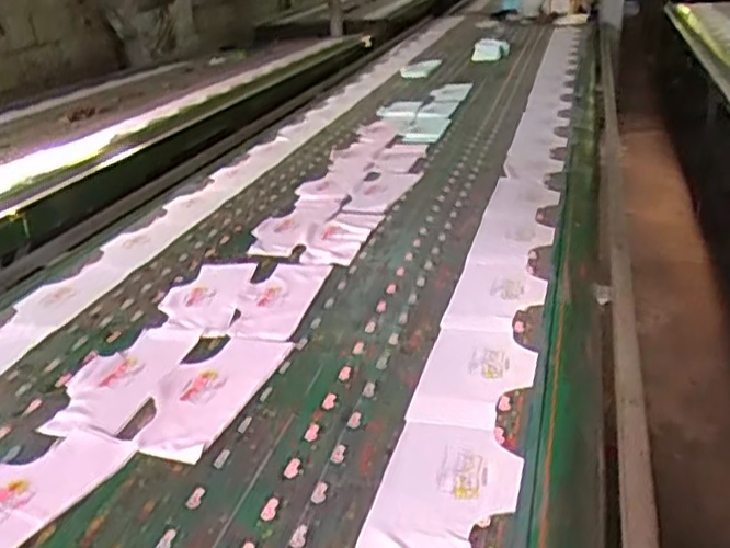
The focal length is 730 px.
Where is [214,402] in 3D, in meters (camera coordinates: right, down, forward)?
(-0.227, 0.194, 1.098)

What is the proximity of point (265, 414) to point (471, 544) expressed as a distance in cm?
37.6

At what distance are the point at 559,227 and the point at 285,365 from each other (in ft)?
2.563

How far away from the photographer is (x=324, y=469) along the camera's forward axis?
93.6 cm

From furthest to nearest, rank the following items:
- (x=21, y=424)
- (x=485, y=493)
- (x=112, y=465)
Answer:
(x=21, y=424) → (x=112, y=465) → (x=485, y=493)

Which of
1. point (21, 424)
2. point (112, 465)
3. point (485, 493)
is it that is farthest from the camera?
point (21, 424)

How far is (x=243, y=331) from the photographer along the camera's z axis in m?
1.287

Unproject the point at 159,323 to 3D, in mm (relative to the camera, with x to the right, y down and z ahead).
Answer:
(-378, 92, 1345)

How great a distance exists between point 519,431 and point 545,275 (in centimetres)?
48.0

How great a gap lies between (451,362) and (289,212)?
34.21 inches

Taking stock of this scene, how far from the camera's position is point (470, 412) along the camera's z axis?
1.023m

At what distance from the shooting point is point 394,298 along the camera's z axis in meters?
1.347

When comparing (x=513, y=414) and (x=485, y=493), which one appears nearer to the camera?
(x=485, y=493)

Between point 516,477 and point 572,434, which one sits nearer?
point 516,477

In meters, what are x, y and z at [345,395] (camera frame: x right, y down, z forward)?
(-0.029, 0.181, 1.092)

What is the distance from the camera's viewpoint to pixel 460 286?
140.0 centimetres

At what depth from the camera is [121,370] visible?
3.935 ft

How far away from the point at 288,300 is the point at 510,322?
416 millimetres

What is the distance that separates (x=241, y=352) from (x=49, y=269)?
76.0cm

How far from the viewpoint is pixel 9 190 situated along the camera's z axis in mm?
2394

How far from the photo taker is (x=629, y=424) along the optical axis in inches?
39.49

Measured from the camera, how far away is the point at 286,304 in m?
1.367
